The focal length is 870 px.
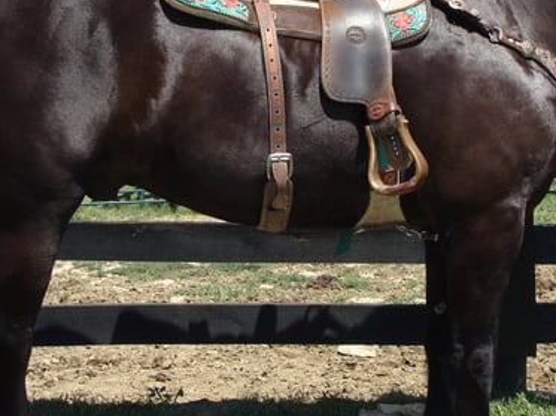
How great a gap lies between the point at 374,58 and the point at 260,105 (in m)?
0.41

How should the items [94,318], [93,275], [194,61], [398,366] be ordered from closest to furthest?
[194,61], [94,318], [398,366], [93,275]

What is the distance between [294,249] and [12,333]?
4.89 ft

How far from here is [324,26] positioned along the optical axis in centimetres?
289

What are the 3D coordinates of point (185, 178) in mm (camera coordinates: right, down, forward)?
(-313, -103, 2963)

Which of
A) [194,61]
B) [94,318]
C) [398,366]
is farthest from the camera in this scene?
[398,366]

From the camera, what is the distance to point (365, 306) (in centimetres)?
408

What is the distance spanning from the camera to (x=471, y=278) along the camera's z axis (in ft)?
9.83

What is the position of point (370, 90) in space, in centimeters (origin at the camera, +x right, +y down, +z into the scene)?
(31, -39, 284)

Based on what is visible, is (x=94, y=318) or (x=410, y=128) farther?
(x=94, y=318)

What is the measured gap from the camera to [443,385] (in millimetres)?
3317

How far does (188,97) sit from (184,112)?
52mm

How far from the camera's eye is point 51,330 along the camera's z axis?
4.05 m

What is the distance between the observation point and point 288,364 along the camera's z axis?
16.6ft

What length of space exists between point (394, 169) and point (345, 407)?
1526mm

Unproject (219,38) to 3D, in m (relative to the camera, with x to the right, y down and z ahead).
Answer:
(-0.19, -0.57, 2.89)

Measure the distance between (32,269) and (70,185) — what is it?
0.30 m

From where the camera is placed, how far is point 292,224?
3091 millimetres

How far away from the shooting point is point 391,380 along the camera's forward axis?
4.75 m

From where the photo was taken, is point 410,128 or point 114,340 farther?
point 114,340

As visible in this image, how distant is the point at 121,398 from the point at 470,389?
6.39 ft

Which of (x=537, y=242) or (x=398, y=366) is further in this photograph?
(x=398, y=366)

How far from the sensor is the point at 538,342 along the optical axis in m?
4.14
